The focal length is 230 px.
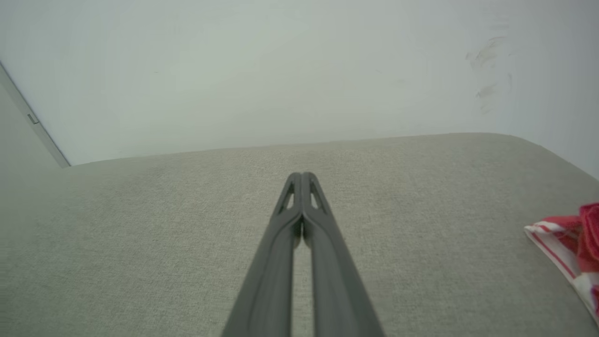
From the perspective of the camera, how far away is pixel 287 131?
661 millimetres

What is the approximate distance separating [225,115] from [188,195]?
14.69 inches

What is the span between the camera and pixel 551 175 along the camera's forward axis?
28.5cm

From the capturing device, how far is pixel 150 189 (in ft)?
1.215

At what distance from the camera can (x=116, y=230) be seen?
290mm

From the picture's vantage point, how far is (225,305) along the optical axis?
192mm

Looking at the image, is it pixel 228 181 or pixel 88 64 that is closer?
pixel 228 181

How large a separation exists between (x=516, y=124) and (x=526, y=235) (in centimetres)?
52.4

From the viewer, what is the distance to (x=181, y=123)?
691 millimetres

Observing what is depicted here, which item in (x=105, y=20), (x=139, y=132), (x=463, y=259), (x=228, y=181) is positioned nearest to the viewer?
(x=463, y=259)

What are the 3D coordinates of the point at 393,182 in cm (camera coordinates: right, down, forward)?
(12.7, 2.1, 30.6)

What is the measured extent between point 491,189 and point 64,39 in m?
1.032

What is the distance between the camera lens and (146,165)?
18.68 inches

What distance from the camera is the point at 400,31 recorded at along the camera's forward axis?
0.511 m

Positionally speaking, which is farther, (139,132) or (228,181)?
(139,132)

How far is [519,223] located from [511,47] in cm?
49.4

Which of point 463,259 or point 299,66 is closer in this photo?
point 463,259

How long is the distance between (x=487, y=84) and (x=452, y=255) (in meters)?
0.537

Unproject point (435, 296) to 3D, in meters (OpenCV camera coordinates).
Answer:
(0.109, 0.104, 0.178)

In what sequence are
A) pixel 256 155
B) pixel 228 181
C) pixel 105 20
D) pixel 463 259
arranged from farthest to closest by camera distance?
1. pixel 105 20
2. pixel 256 155
3. pixel 228 181
4. pixel 463 259

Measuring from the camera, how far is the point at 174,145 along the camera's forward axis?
2.413 feet

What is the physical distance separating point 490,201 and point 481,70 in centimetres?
43.5

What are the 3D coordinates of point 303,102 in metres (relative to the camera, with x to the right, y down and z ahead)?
(0.014, -0.172, 0.615)
